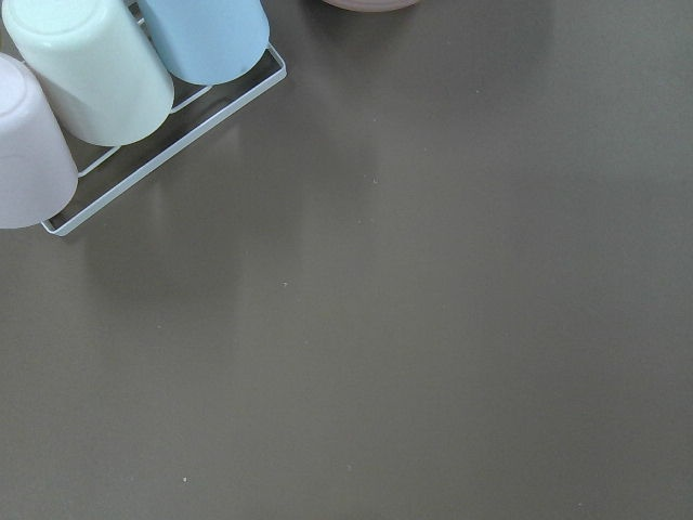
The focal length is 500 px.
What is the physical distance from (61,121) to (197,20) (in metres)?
0.105

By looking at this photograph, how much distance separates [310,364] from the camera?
392 millimetres

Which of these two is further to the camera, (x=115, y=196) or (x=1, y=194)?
(x=115, y=196)

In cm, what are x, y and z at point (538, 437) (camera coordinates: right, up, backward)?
(15.0, -13.6, -39.4)

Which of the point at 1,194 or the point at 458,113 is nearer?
the point at 1,194

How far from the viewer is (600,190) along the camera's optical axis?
16.47 inches

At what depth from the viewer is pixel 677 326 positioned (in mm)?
409

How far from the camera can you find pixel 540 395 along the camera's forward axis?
1.303 ft

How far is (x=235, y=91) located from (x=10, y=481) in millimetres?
344

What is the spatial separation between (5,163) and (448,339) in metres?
0.314

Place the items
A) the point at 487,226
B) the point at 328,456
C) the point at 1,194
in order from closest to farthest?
the point at 1,194 → the point at 328,456 → the point at 487,226

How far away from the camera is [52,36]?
24.7 cm

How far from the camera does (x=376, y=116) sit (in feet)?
1.367

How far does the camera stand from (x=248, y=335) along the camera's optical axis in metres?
0.392

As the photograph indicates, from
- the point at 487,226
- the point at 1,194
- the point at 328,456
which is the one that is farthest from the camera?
the point at 487,226

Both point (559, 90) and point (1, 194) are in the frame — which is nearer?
point (1, 194)

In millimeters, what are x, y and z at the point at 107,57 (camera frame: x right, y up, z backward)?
(-127, 109, -267)

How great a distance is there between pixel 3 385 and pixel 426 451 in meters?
0.325

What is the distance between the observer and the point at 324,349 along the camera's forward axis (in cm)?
39.4

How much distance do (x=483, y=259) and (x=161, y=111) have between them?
26.2 cm

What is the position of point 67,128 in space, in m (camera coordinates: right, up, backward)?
(-0.173, 0.083, -0.311)

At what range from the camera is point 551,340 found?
1.320 ft

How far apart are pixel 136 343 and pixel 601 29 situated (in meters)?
0.467
